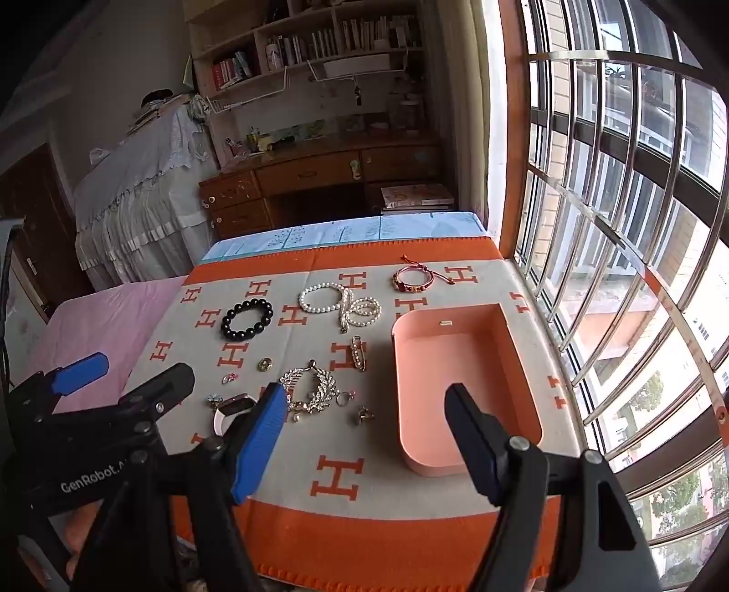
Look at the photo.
The camera's distance to the spot at x=439, y=151 comes out to 1.01 m.
The spot at x=286, y=536 lies at roughly 0.19 m from the camera.
Going straight from the spot at x=328, y=343 to the spot at x=286, y=536 covers 0.24 m.
The straight-line distance between the spot at x=399, y=524 and the spot at x=439, y=151 is 1.23 m.
Between the spot at x=399, y=524 and the spot at x=233, y=316, the one that comes first in depth is the spot at x=399, y=524.
Seen from the camera, the spot at x=520, y=244 lies at a depth of 0.94 m.
The straight-line distance between the spot at x=520, y=244 and the spot at x=233, y=316 is 1.00 m.
In camera coordinates, the spot at x=312, y=115 has a depth of 1.34 m.
